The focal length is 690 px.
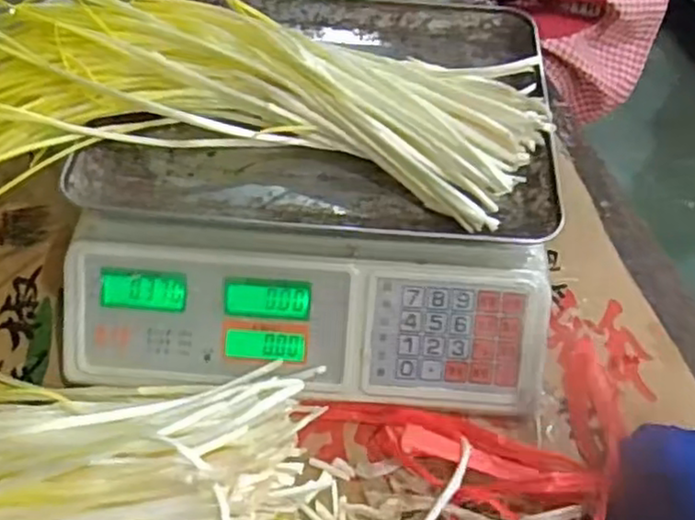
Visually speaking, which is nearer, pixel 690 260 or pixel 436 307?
pixel 436 307

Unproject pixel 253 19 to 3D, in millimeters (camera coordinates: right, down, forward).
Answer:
(-66, -167, 472)

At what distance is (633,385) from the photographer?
0.509 metres

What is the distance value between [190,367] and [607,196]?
0.405 metres

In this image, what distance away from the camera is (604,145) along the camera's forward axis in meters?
1.838

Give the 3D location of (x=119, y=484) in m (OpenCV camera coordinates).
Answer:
(-0.131, 0.129, 0.399)

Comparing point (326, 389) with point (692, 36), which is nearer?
point (326, 389)

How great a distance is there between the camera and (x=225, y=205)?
0.454 metres

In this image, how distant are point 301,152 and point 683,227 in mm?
1504

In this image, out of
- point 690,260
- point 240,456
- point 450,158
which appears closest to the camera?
point 240,456

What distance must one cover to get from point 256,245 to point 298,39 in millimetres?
144

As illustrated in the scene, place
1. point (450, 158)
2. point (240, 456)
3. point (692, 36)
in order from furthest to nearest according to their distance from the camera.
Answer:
point (692, 36) → point (450, 158) → point (240, 456)

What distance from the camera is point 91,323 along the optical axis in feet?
1.556

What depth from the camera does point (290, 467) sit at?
0.443 metres

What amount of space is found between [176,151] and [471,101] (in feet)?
0.680

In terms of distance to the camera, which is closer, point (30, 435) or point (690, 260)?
point (30, 435)

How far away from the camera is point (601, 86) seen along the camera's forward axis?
32.84 inches

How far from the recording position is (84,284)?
47.0cm

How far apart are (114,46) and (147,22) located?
2.8cm

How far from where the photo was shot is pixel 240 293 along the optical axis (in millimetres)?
471

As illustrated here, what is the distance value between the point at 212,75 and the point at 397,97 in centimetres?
12.9

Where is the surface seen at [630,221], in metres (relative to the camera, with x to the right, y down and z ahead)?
(0.253, -0.034, 0.616)

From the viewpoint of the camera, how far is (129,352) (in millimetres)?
478
